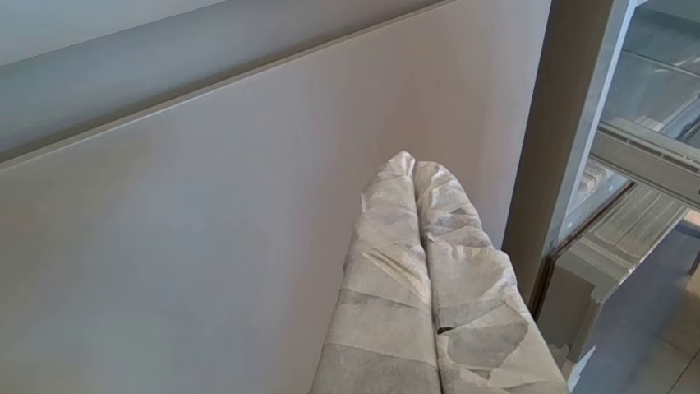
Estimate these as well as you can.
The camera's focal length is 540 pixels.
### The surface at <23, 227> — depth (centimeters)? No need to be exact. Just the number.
19

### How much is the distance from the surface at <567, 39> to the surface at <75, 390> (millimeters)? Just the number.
382

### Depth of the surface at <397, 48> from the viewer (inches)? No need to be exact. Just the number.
11

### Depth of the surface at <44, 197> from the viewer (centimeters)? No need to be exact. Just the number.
19

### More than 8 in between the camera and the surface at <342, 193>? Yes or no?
yes

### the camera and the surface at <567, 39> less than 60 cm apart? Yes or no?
yes

